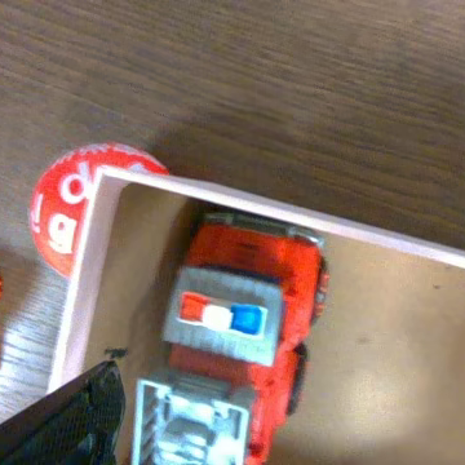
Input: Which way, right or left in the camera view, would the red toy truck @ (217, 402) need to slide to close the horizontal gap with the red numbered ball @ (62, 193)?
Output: left
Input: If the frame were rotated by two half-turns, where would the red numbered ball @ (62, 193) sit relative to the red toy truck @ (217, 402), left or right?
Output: left
